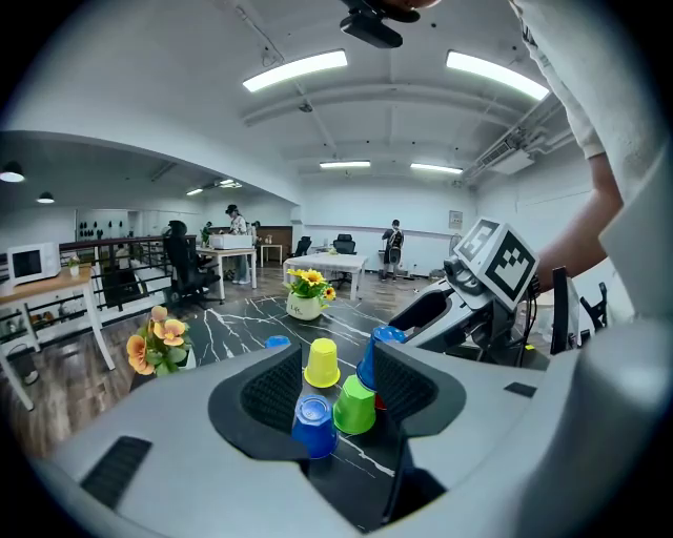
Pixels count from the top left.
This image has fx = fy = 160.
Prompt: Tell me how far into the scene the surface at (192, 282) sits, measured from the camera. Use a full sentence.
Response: The surface at (192, 282) has a depth from the camera of 1.521 meters.

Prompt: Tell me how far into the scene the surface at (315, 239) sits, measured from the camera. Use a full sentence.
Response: The surface at (315, 239) has a depth from the camera of 5.261 meters.

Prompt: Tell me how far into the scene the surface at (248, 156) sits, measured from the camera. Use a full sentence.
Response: The surface at (248, 156) has a depth from the camera of 2.773 meters.

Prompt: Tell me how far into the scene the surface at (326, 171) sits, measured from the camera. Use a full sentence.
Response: The surface at (326, 171) has a depth from the camera of 4.666 meters.

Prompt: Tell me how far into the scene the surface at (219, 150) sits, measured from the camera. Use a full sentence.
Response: The surface at (219, 150) has a depth from the camera of 2.095 meters.

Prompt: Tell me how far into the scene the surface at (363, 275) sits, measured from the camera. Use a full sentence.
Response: The surface at (363, 275) has a depth from the camera of 3.017 meters.

